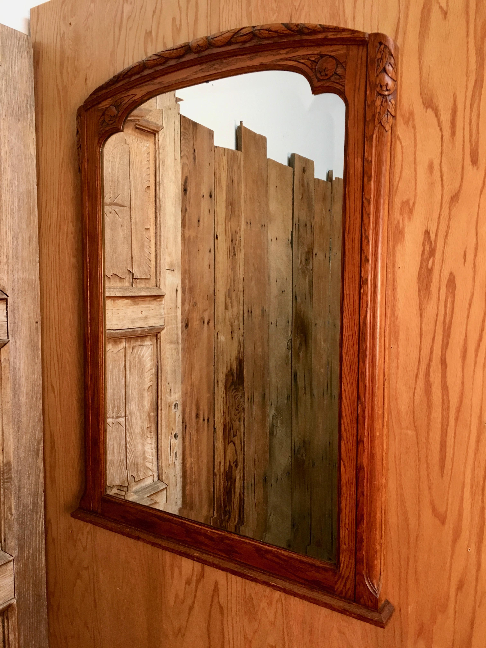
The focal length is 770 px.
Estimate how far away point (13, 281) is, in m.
1.90
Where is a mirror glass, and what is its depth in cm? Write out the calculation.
Pixel: (227, 308)
Edge pixels: (227, 78), (231, 529)
Apparent size = √((231 − 227)² + (529 − 78)²) = 451 px
Real size ≈ 97.0 cm
Depth = focal length × real size / apparent size = 770 × 97.0 / 451 = 165.6 cm
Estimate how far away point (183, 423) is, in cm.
174.7
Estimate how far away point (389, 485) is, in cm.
147.8
